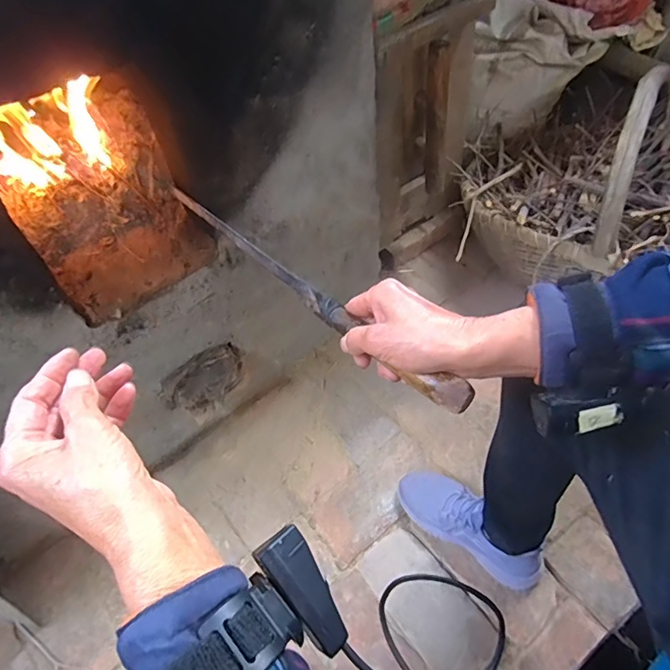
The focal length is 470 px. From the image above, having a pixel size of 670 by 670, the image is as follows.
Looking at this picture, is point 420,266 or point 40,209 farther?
point 420,266

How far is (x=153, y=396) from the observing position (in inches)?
31.94

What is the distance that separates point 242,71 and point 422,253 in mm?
676

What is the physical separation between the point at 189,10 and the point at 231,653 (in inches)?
22.86

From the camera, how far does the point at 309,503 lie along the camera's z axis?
2.722 feet

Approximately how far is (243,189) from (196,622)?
1.860 ft

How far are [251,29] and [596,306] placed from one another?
49.6cm

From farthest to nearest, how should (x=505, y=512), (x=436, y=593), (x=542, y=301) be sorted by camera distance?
(x=436, y=593) > (x=505, y=512) > (x=542, y=301)

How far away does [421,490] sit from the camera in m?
0.774

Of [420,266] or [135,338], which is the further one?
[420,266]

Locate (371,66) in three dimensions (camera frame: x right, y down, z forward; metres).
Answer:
(0.054, -0.394, 0.697)

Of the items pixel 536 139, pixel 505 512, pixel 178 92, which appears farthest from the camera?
pixel 536 139

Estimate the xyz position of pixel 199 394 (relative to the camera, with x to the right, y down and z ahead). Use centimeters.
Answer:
(-23.2, 10.1, 81.1)

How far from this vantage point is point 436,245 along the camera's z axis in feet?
3.833

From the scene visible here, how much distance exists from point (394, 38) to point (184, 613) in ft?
2.539

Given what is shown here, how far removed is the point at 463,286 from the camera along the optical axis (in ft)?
3.637

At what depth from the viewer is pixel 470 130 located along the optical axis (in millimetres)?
1116

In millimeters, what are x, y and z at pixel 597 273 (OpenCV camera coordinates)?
(462, -108, 836)

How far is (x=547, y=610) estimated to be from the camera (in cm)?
70.1

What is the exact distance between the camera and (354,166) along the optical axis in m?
0.777

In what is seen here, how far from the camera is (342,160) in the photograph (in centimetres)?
75.2

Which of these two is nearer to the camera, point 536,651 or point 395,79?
point 536,651

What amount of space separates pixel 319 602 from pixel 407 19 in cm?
80.0
